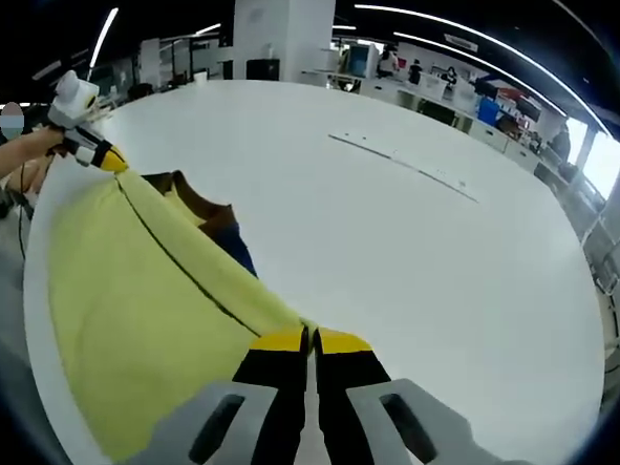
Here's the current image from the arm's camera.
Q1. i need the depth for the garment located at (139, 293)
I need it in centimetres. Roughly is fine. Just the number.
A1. 13

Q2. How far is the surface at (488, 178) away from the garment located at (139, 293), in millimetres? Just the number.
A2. 597

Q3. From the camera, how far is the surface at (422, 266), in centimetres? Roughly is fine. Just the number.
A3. 18

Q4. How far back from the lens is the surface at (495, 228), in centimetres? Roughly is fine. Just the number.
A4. 24

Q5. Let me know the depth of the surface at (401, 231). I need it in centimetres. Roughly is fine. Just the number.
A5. 21

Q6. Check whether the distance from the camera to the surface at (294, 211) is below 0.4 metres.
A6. yes

